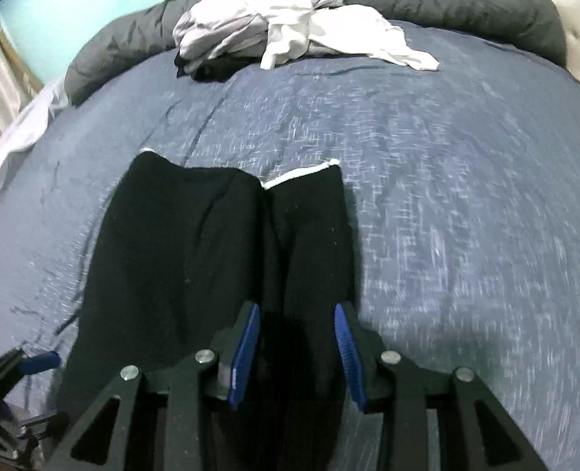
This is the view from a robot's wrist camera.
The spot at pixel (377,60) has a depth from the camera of 331 mm.
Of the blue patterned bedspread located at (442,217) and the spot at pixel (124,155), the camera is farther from the spot at pixel (124,155).
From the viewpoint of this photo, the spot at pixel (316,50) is 355 mm away.
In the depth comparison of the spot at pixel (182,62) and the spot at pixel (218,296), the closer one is the spot at pixel (218,296).
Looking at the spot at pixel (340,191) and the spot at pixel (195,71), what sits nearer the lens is the spot at pixel (340,191).
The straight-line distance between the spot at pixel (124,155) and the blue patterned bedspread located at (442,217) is 417 mm.
